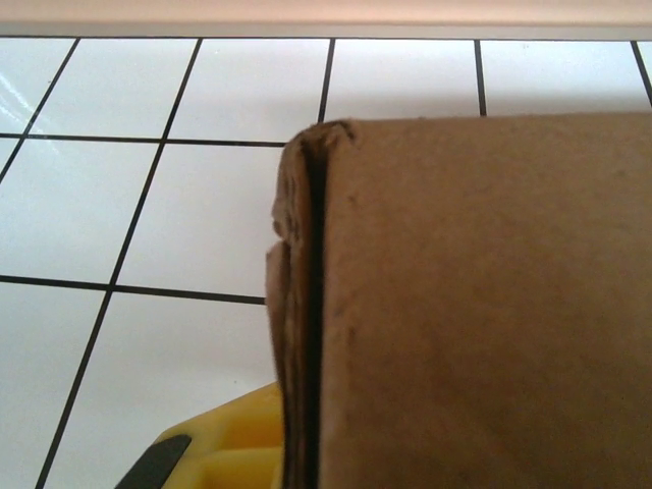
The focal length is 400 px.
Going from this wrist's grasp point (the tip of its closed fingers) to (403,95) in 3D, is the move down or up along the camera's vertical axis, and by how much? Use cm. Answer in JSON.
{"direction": "up", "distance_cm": 13.2}

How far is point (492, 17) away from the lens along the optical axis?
0.288 meters

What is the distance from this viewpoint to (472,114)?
0.246 metres

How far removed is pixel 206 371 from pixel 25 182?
175 millimetres

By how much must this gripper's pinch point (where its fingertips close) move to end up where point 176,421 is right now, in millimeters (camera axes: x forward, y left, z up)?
(89, 69, -45)

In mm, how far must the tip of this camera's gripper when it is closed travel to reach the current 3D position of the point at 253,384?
104

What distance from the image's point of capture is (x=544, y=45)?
10.56 inches

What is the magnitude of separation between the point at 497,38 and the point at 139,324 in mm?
289

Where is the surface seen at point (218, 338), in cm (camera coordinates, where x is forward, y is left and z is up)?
(19.8, 5.2, -4.5)

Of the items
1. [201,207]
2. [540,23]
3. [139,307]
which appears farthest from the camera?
[540,23]

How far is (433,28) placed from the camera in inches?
11.21

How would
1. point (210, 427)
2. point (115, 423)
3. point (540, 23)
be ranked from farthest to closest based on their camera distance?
point (540, 23)
point (115, 423)
point (210, 427)

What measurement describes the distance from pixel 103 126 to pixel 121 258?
104 mm

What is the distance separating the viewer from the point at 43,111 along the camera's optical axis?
0.278m

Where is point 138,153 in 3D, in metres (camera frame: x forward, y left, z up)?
(0.254, 0.118, 0.059)

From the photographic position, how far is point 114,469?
0.575 feet

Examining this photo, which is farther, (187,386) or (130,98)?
(130,98)

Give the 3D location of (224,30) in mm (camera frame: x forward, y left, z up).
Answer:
(299, 74, 162)

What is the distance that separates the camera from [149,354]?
0.646ft

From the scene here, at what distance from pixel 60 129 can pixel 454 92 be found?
10.31 inches

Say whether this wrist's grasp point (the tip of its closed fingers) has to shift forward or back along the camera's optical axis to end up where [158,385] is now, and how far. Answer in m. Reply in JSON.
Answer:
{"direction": "forward", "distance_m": 0.096}

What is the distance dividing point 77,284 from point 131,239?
3.6cm

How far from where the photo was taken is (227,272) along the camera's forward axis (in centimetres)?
21.3

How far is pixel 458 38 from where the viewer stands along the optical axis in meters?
0.277

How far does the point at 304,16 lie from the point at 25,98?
211 mm

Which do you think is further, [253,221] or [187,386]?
[253,221]

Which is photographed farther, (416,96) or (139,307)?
(416,96)
